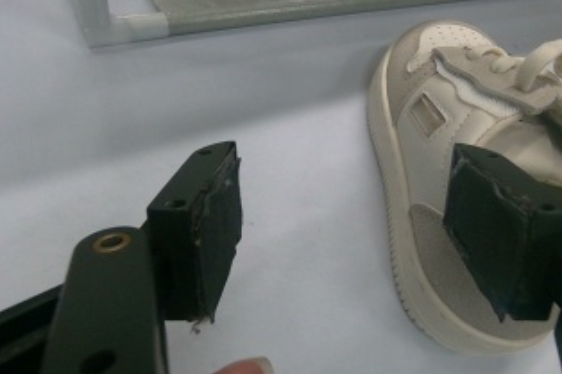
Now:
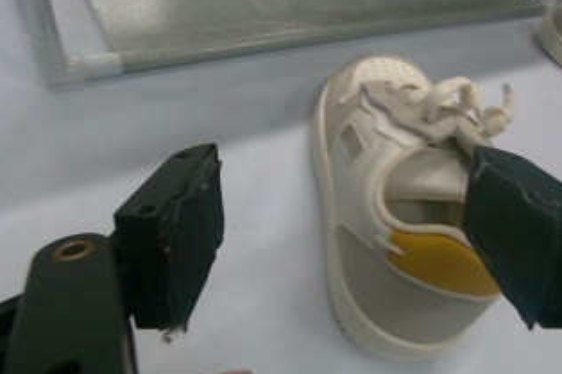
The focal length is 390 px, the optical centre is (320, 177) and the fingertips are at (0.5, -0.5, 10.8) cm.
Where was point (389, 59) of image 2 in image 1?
[456, 26]
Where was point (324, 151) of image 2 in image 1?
[389, 124]
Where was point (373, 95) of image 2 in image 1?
[451, 61]
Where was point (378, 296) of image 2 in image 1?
[465, 285]
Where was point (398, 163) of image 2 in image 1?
[491, 136]
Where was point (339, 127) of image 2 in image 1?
[408, 98]
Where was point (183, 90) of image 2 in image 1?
[231, 55]
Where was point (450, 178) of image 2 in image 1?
[540, 155]
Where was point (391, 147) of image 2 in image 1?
[481, 118]
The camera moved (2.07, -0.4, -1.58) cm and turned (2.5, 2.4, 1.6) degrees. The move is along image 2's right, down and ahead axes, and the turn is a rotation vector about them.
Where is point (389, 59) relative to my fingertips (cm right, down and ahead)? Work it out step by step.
Same point in image 1: (456, 26)
Lens distortion: small
Without the rotation = (456, 26) rotated by (-2.5, -2.4, -1.6) degrees = (432, 44)
Disparity in x = 432 - 389 = 43 px
Pixels from centre = 432 - 320 = 112 px
Depth = (focal length * move right - pixels from centre * move ahead) / disparity = (390 * 2.07 - 112 * (-1.58)) / 43 = (807.3 - (-176.96)) / 43 = 984.26 / 43 = 22.9 cm
Right of the camera = (x - centre x) * depth / focal length = (389 - 320) * 22.9 / 390 = 4.1 cm
Down from the camera = (y - centre y) * depth / focal length = (59 - 177) * 22.9 / 390 = -6.9 cm
From the fingertips = (right, down, depth) - fingertips = (4.1, -6.9, 22.9) - (0.5, -0.5, 10.8) = (3.6, -6.4, 12.1) cm
Would closing now pinch that exact spot? no
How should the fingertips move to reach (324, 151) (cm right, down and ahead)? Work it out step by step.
Same point in image 1: (389, 124)
Lens distortion: small
Without the rotation = (389, 124) rotated by (-2.5, -2.4, -1.6) degrees = (371, 140)
Disparity in x = 371 - 324 = 47 px
Pixels from centre = 371 - 320 = 51 px
Depth = (focal length * move right - pixels from centre * move ahead) / disparity = (390 * 2.07 - 51 * (-1.58)) / 47 = (807.3 - (-80.58)) / 47 = 887.88 / 47 = 18.9 cm
Right of the camera = (x - centre x) * depth / focal length = (324 - 320) * 18.9 / 390 = 0.2 cm
Down from the camera = (y - centre y) * depth / focal length = (151 - 177) * 18.9 / 390 = -1.3 cm
From the fingertips = (right, down, depth) - fingertips = (0.2, -1.3, 18.9) - (0.5, -0.5, 10.8) = (-0.3, -0.8, 8.1) cm
Would closing now pinch that exact spot? no
